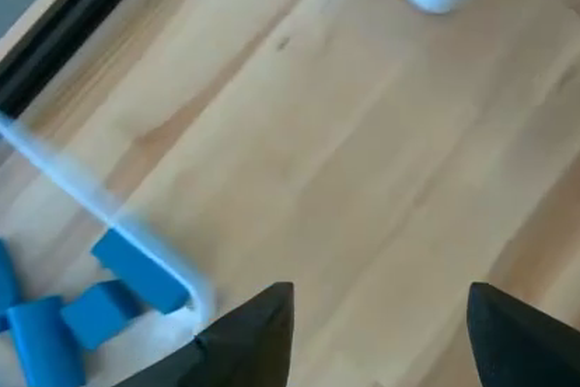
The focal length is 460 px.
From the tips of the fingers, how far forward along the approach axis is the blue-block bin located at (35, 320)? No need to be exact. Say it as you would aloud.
fourteen centimetres
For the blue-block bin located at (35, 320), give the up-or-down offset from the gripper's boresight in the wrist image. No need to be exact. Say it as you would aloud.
down by nine centimetres
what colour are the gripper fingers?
They're black.
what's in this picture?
A slightly blurry view past two dark gripper fingers of a wooden surface, with several blocks in a clear container at the lower left and a bit of a white object at the top edge.
